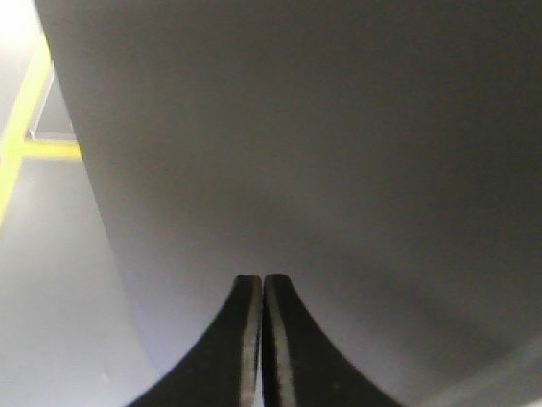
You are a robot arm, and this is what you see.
Range to the spot at pixel (378,162)?
I'd estimate 0.211 m.

Can you tell if the spot at pixel (267,211) is closer to the camera than the spot at pixel (337,54)? Answer yes or no.
No

I need to know if the spot at pixel (188,146) is closer than 0.5 m to the camera. Answer yes or no.
Yes

Is the spot at pixel (382,126) further away from the camera than the spot at pixel (247,391)? Answer yes or no.
Yes

I'd like the distance from the camera to the spot at pixel (487,296).
Estimated at 0.198 m.

